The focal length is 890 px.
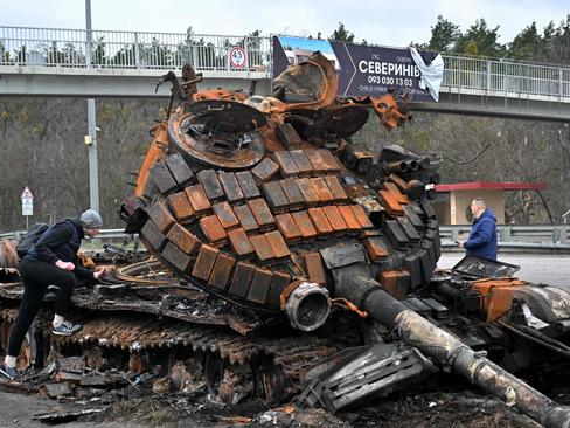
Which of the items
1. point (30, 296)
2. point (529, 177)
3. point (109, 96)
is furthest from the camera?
point (529, 177)

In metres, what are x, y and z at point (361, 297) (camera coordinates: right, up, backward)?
(0.67, -0.73, -7.83)

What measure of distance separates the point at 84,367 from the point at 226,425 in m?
3.06

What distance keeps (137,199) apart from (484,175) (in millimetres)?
45411

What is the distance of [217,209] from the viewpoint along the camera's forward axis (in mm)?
7965

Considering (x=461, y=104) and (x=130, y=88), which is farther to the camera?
(x=461, y=104)

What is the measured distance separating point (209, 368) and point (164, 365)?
0.83 meters

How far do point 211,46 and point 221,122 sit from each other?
791 inches

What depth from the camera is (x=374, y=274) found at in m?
8.43

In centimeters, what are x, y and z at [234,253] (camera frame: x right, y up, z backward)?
(-44, -34, -782)

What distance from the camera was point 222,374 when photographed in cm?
808

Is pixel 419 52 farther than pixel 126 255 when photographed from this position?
Yes

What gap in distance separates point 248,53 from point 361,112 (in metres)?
20.0

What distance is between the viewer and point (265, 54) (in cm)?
2928

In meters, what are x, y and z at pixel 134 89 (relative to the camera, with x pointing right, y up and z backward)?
(-4.63, 3.84, -27.63)

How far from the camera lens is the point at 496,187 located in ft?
124

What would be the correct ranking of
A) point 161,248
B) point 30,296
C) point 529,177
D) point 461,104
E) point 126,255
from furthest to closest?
point 529,177
point 461,104
point 126,255
point 30,296
point 161,248

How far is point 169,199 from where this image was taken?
8.11 metres

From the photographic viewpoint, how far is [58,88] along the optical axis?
87.6 feet

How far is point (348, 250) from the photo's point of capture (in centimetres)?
825

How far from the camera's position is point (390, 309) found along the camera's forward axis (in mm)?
7451

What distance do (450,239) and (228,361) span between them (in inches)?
928

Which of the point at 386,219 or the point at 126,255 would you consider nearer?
the point at 386,219
